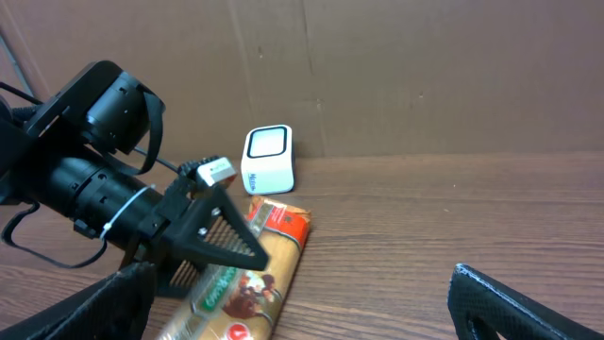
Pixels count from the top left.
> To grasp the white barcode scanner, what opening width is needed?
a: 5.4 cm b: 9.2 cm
b: 9.2 cm
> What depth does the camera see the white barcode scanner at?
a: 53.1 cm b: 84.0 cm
a: 53.1 cm
